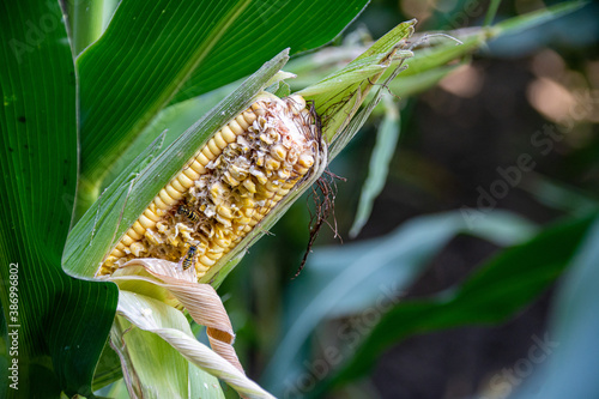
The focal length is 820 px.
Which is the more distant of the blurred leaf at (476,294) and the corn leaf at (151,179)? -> The blurred leaf
